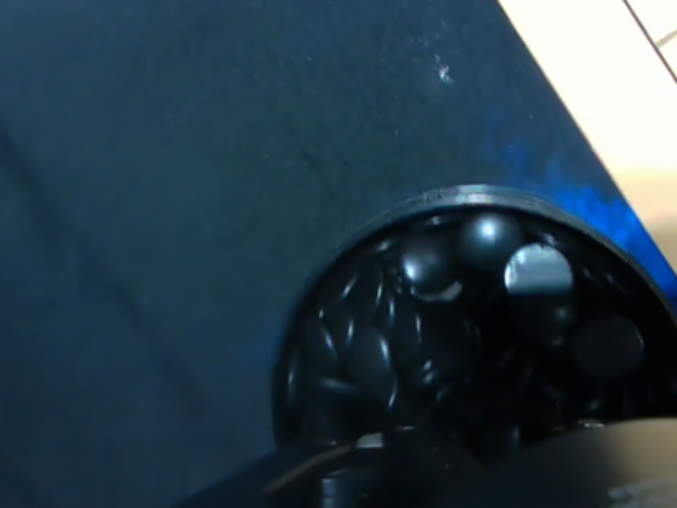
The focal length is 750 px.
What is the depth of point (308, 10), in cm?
27.3
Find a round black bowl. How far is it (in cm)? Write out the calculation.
Position in the image: (485, 330)
Edge pixels: (275, 366), (653, 284)
Span in pixels = sqrt((653 - 275)^2 + (366 - 284)^2) = 387 px
True span: about 11.8 cm
Distance from the camera = focal length * true span / span in pixels = 750 * 11.8 / 387 = 22.9 cm
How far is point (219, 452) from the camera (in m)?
0.296
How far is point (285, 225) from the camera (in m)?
0.283
